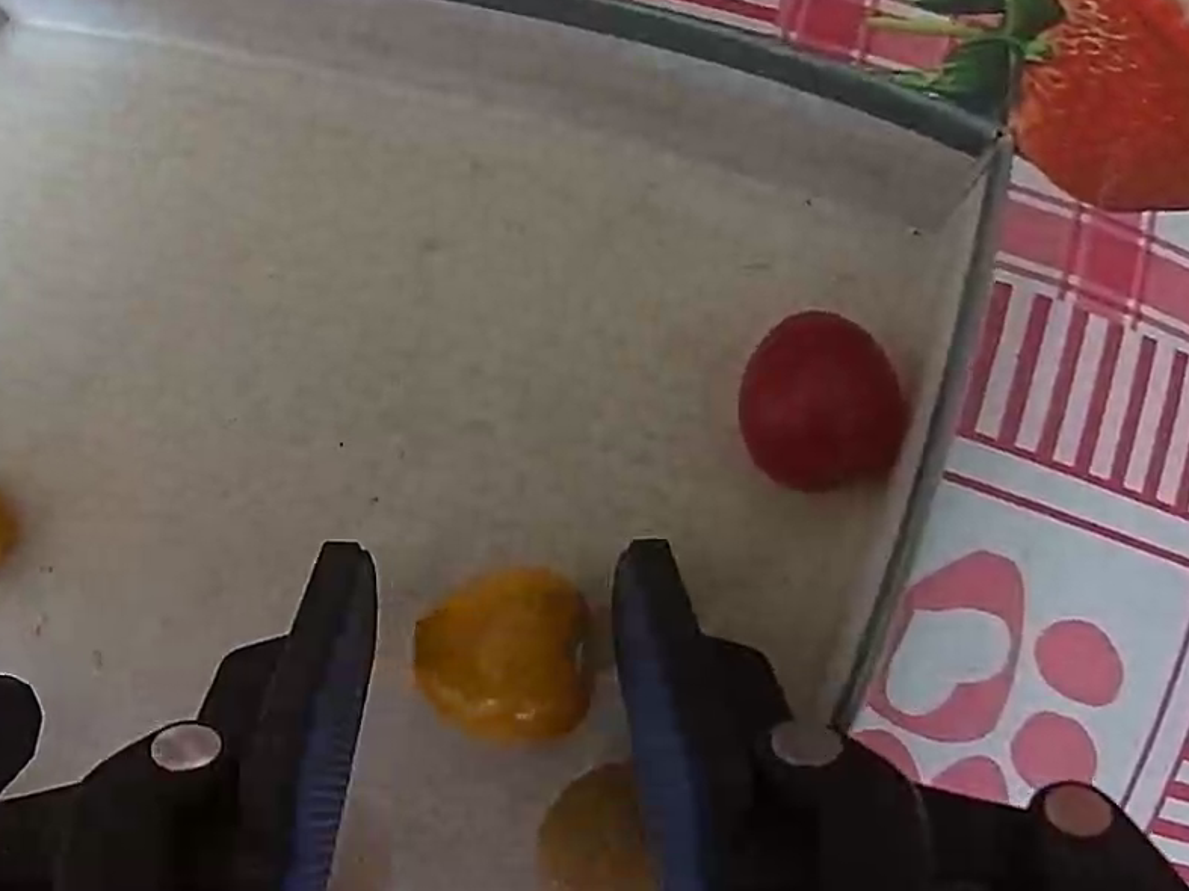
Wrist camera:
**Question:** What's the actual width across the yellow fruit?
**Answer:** 0.022m

